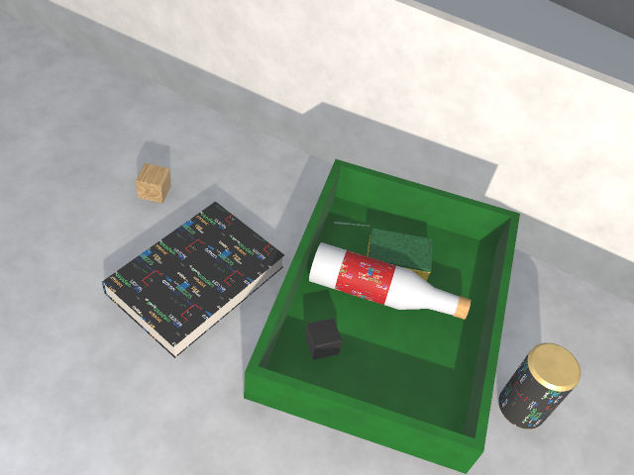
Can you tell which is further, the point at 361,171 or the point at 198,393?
the point at 361,171

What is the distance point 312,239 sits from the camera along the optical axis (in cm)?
99.3

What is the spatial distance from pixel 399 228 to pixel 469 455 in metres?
0.399

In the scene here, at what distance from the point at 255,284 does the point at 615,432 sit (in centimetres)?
53.5

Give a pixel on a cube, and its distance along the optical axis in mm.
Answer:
(323, 338), 904 mm

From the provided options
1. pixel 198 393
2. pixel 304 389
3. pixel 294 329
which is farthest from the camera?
pixel 294 329

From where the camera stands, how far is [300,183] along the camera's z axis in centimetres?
113.5

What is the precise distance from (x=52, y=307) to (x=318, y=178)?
0.469 meters

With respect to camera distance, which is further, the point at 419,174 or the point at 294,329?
the point at 419,174

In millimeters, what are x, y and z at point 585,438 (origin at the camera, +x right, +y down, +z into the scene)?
(359, 269, 898)

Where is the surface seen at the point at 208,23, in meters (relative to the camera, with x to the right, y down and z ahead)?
(-0.217, -0.428, 1.344)

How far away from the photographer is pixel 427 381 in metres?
0.924

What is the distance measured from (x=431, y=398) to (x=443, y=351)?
0.077 meters

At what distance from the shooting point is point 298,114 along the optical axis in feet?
4.568

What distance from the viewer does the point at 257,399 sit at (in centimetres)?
87.3

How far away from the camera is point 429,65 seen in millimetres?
1160

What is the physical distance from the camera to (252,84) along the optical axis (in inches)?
55.13

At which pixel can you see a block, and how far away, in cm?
(154,183), 104.6 cm

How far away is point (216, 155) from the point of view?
1.154 m
